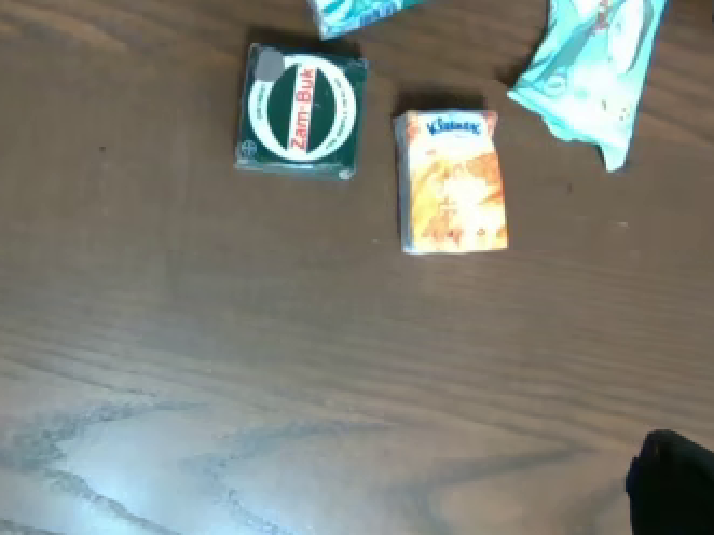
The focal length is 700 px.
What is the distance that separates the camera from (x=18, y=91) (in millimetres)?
350

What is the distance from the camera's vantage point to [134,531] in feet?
1.19

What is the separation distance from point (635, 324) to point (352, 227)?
0.560 ft

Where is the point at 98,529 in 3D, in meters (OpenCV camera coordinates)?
(-0.134, 0.136, 0.358)

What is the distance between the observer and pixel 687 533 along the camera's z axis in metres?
0.09

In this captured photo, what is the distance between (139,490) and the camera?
362 mm

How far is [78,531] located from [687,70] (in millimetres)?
426

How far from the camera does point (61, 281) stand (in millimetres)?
355

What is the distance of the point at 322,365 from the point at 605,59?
0.23 m

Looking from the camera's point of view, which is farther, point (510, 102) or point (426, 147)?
point (510, 102)

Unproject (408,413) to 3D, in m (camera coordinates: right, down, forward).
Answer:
(0.027, 0.078, 0.390)

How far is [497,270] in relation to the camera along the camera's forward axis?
400 mm

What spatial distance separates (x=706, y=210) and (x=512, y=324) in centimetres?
13.5

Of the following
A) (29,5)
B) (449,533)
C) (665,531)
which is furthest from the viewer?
(449,533)

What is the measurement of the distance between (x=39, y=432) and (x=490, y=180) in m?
0.27

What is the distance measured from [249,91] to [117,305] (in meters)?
0.13

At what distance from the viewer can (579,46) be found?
0.40 meters

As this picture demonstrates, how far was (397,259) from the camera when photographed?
389 mm

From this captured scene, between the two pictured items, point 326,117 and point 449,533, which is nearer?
point 326,117

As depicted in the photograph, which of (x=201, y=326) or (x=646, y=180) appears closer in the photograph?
(x=201, y=326)

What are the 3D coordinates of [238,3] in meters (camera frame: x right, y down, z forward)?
(-0.065, -0.145, 0.373)

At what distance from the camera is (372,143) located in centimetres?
38.7

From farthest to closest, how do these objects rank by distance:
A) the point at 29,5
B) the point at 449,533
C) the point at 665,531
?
1. the point at 449,533
2. the point at 29,5
3. the point at 665,531
